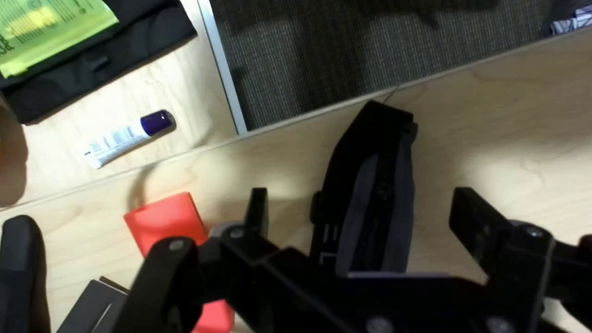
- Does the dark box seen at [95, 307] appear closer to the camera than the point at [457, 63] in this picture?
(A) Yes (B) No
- A
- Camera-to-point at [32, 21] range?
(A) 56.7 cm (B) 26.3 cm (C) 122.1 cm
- B
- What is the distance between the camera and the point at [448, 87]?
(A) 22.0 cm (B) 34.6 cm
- A
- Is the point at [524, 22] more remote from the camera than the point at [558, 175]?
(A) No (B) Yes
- B
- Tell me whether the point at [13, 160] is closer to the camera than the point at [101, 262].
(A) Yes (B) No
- B
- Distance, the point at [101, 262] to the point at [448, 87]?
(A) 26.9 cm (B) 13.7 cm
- A
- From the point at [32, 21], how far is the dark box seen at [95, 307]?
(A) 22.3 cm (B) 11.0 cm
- A
